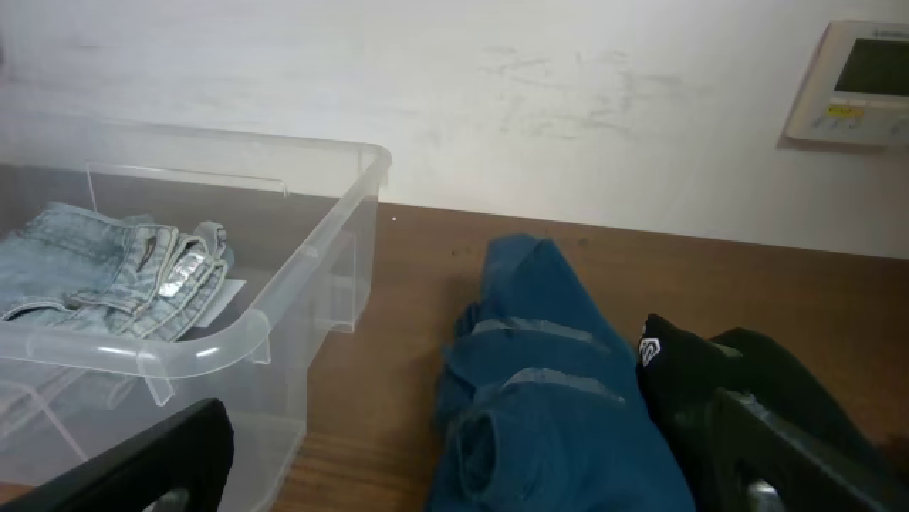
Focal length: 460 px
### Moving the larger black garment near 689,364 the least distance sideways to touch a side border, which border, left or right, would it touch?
Right

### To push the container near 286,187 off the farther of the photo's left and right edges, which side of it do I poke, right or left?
Left

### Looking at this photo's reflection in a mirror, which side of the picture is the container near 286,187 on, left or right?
Right

